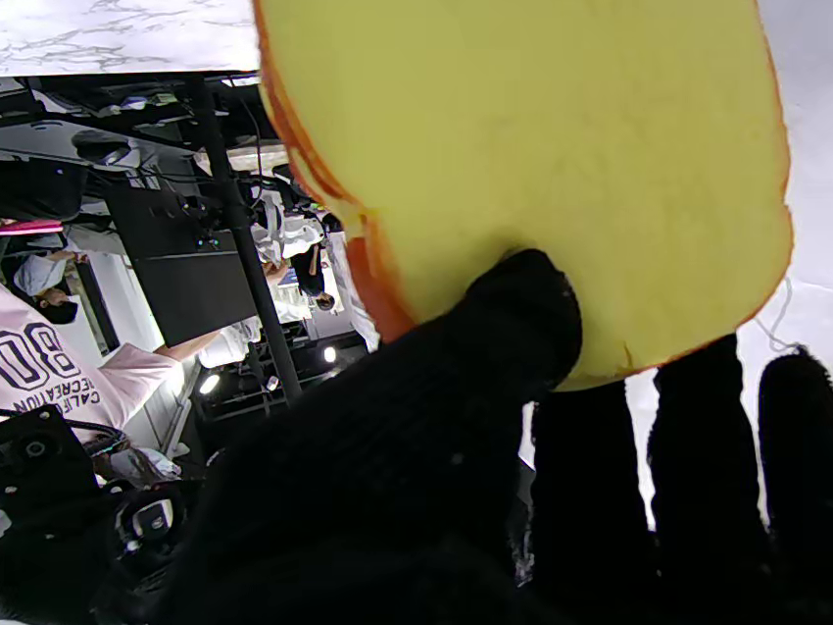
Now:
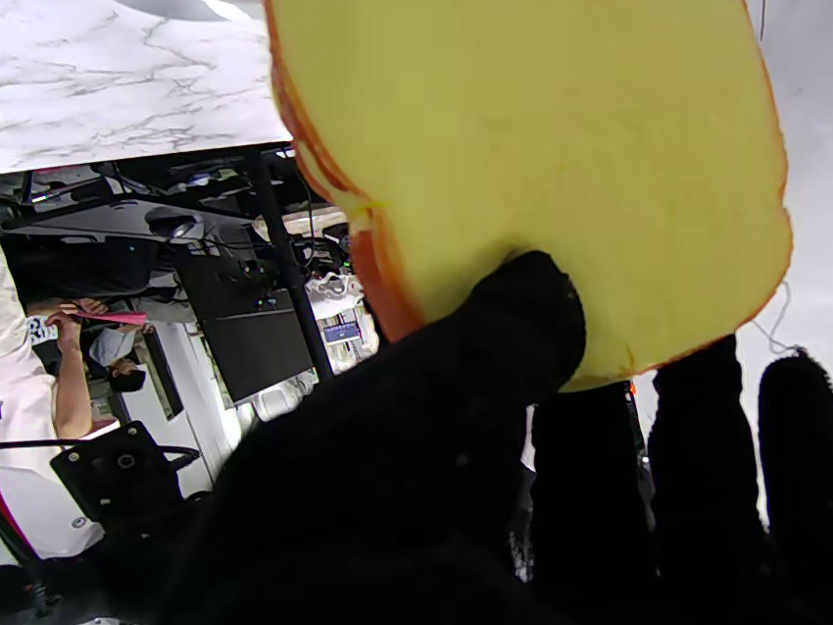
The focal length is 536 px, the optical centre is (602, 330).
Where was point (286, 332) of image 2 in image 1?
[229, 275]
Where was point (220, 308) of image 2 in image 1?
[155, 247]
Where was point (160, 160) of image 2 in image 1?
[89, 79]
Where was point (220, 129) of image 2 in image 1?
[154, 51]
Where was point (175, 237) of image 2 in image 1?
[108, 164]
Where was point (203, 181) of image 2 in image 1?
[139, 104]
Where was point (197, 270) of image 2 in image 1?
[129, 204]
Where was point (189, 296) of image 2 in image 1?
[120, 231]
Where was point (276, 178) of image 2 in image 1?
[221, 108]
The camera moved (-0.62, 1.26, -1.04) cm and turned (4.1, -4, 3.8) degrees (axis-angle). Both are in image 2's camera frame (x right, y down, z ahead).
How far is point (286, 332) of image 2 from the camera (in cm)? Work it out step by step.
Match in image 1: (229, 275)
Lens distortion: small
Corrected for the turn = (229, 275) rotated by (-4.1, 4, -3.8) degrees = (282, 338)
Parallax in y = 338 − 332 = 6 px, too small to triangulate
Depth ≈ 124.8 cm
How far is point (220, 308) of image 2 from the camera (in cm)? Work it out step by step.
Match in image 1: (155, 247)
Lens distortion: small
Corrected for the turn = (155, 247) rotated by (-4.1, 4, -3.8) degrees = (215, 316)
Parallax in y = 316 − 308 = 8 px, too small to triangulate
Depth ≈ 106.7 cm
